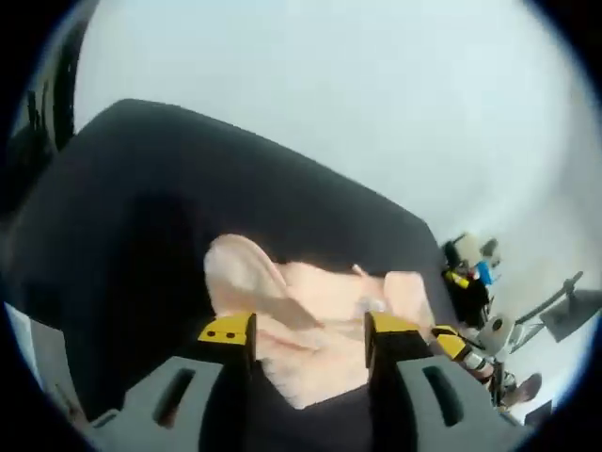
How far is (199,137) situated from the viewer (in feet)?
0.92

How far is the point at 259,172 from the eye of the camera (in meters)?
0.32

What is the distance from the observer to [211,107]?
0.32 metres

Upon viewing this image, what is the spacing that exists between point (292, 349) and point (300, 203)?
227mm

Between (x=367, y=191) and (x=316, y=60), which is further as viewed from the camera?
(x=367, y=191)

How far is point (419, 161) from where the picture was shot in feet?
1.74

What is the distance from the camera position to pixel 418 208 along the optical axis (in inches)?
29.79

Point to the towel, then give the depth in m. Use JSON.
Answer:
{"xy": [320, 325], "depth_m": 0.213}

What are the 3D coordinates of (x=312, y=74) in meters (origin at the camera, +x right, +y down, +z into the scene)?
(0.013, -0.294, 0.301)

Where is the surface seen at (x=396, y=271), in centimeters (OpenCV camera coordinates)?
(19.3, 9.4, 38.7)

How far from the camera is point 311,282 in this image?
0.25 metres

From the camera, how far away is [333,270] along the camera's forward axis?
28.5 centimetres

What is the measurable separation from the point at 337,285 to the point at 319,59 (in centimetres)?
39.5

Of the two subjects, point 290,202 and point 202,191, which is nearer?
point 202,191

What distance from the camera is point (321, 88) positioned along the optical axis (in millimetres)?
330

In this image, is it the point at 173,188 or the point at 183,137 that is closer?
the point at 173,188

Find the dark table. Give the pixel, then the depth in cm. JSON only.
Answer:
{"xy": [141, 217], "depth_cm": 16.0}

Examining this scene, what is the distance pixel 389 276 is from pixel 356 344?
17.1 cm

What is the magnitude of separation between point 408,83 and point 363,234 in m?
0.37
